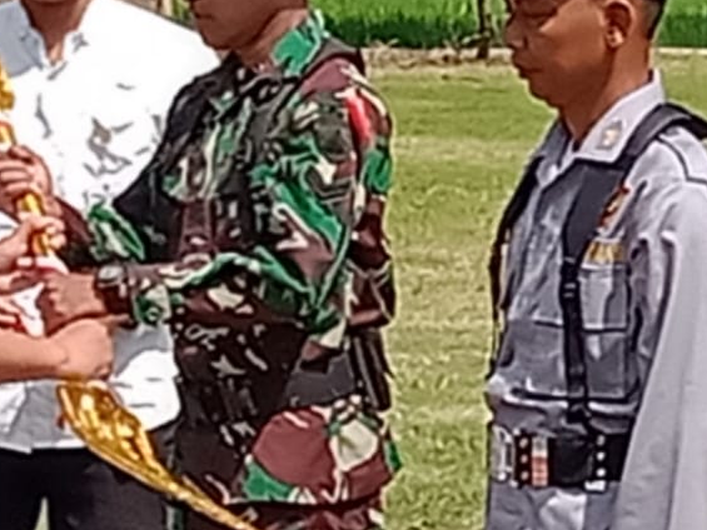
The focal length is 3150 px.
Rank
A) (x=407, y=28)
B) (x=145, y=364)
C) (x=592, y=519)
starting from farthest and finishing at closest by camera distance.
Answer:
(x=407, y=28), (x=145, y=364), (x=592, y=519)

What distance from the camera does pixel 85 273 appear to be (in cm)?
509

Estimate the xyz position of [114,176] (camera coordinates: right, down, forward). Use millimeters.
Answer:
(-425, -156, 5625)

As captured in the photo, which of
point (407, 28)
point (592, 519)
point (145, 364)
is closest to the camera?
point (592, 519)

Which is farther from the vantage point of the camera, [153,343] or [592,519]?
[153,343]

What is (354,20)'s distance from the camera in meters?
40.5

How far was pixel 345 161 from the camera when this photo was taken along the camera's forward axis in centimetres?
499

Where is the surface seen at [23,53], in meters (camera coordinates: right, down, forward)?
(-0.59, -0.38, 5.71)

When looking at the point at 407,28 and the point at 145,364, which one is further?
the point at 407,28

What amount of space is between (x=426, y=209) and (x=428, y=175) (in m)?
2.30

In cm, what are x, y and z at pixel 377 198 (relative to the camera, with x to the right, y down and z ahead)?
(4, -11, 511)

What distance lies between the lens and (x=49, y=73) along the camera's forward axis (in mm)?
5679

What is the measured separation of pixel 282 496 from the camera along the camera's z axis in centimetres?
505

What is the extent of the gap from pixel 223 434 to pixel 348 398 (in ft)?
0.70

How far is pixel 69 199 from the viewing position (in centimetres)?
559

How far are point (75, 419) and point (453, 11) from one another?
120 feet

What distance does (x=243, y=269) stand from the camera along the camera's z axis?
16.1ft

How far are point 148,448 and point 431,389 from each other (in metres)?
7.43

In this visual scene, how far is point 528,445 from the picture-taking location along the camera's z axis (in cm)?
449

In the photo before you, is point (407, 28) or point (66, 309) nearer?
point (66, 309)

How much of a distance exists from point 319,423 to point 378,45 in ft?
110

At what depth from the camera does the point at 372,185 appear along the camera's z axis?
506 centimetres

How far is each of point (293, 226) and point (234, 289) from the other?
134 millimetres
